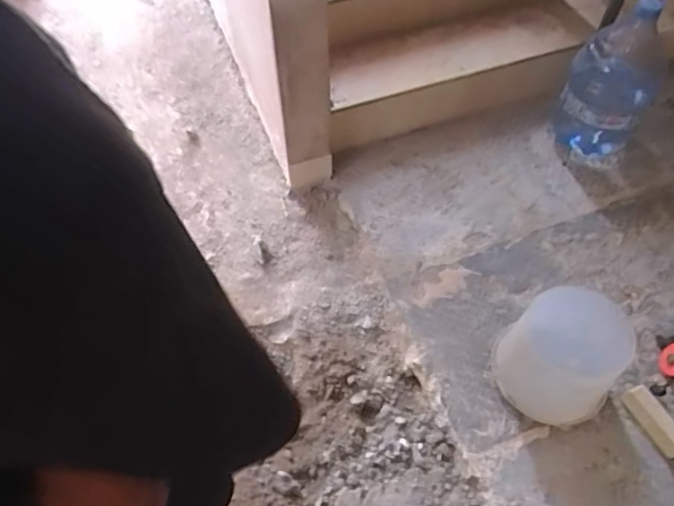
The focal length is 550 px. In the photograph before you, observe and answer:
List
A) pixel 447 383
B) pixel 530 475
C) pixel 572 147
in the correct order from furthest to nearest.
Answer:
pixel 572 147 > pixel 447 383 > pixel 530 475

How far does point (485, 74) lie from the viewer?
183.7 centimetres

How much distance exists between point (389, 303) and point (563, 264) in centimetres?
50.6

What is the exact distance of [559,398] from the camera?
1239mm

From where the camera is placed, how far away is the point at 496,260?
157.1 centimetres

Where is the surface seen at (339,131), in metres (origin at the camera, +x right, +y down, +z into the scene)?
(0.007, -0.394, 1.782)

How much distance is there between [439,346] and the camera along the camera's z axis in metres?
1.44

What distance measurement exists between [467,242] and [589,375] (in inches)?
21.90

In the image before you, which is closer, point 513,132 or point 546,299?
point 546,299

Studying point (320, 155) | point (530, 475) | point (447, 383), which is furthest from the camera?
point (320, 155)

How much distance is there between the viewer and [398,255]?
5.271ft

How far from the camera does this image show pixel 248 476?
4.199ft

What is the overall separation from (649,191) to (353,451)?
120.1 cm

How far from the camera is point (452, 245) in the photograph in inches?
63.50

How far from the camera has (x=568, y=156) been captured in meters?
1.86

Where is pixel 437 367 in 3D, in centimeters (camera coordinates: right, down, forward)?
(26.0, 29.4, 142.3)

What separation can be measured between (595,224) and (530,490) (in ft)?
2.69

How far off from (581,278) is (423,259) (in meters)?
0.43

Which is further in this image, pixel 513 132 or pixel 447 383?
pixel 513 132

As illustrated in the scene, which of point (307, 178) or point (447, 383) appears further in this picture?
point (307, 178)

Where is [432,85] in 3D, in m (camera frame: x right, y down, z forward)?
(0.303, -0.531, 1.753)

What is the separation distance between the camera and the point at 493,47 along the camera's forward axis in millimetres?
1903

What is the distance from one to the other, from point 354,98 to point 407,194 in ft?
1.12
